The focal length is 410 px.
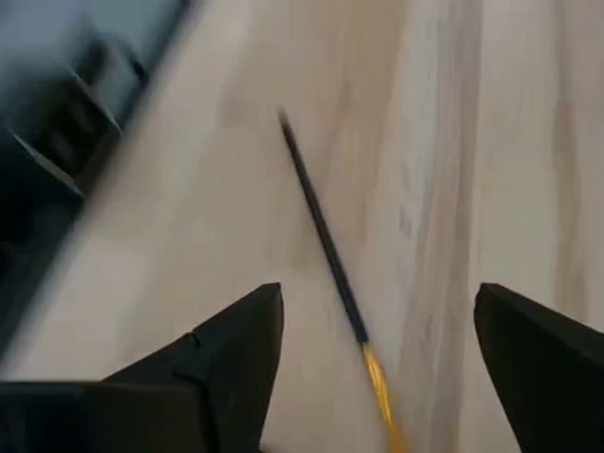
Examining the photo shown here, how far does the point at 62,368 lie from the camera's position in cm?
17.3

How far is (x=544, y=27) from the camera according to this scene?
22.2 cm

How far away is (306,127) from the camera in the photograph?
8.37 inches

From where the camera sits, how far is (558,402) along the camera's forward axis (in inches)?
2.63

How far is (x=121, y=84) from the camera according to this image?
24.2 cm

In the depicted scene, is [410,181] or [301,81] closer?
[410,181]

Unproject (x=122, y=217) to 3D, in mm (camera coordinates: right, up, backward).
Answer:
(-86, 5, -203)

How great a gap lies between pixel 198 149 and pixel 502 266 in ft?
0.518

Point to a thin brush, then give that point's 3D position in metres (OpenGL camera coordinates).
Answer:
(332,258), at (0.014, -0.014, -0.176)

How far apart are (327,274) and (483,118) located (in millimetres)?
113

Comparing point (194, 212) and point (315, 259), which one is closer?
point (315, 259)

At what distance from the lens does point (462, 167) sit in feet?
0.614

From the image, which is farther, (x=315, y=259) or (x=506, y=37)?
(x=506, y=37)

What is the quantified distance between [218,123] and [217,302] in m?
0.100

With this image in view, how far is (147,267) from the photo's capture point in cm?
18.8

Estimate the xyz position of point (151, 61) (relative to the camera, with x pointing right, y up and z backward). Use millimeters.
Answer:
(-91, 100, -255)

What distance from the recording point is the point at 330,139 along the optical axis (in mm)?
207

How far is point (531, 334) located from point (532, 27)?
221 millimetres
